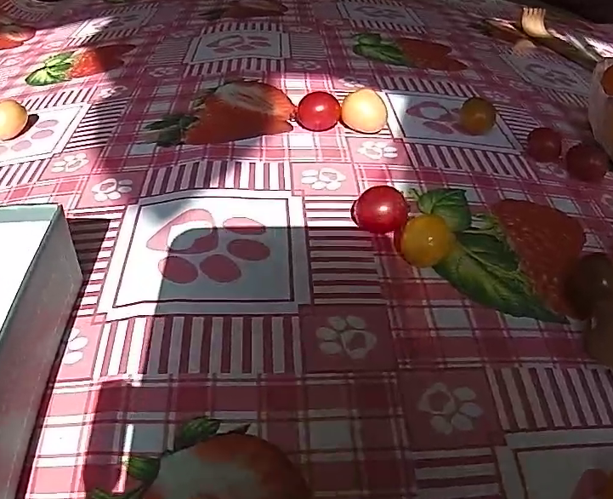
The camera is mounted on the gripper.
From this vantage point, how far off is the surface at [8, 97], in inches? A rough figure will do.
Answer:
13 inches
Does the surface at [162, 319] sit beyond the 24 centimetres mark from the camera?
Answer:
Nope
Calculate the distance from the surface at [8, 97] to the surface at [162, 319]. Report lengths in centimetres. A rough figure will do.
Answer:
28 centimetres
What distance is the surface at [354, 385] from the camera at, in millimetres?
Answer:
152 millimetres
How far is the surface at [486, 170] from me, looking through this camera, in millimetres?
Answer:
254 millimetres
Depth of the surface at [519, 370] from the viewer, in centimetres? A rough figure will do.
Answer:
16 centimetres
